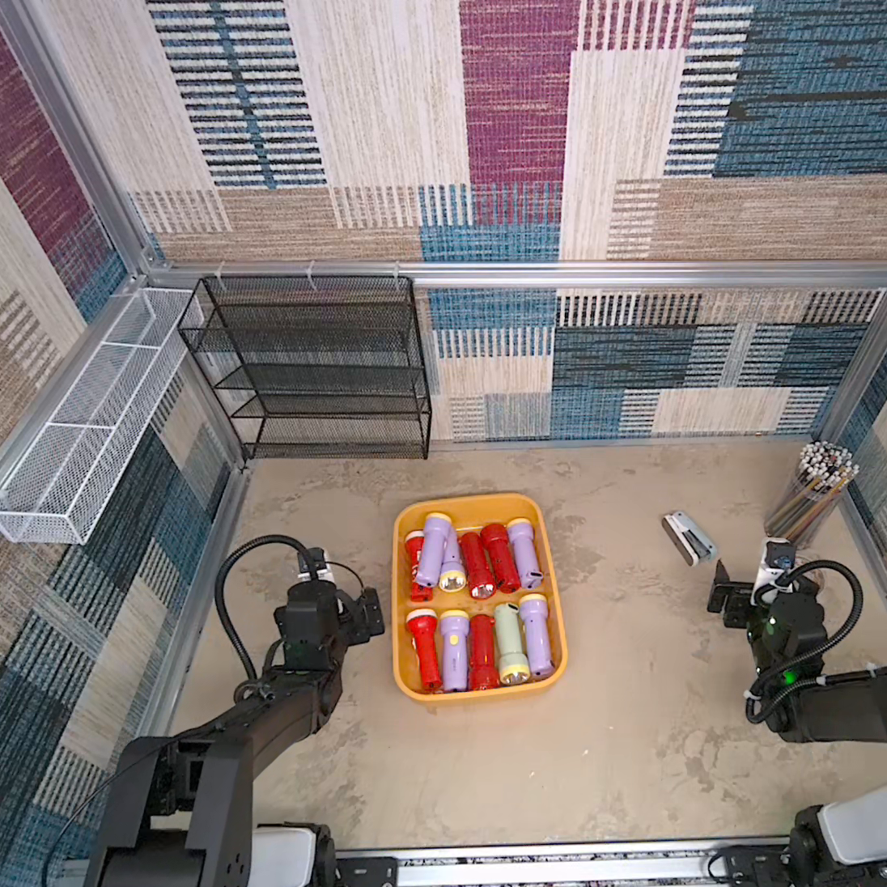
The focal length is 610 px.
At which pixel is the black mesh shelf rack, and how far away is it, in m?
(308, 367), 1.113 m
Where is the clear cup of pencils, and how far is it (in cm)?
(825, 469), 92.8 cm
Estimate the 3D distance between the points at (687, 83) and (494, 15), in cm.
25.0
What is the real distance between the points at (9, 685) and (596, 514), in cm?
86.3
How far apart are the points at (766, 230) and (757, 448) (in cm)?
45.4
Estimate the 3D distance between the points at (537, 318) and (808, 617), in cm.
64.0
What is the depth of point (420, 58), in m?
0.74
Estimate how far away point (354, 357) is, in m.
1.11
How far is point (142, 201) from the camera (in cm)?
87.8
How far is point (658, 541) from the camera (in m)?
1.08
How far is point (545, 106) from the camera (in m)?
0.79
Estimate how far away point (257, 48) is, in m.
0.73
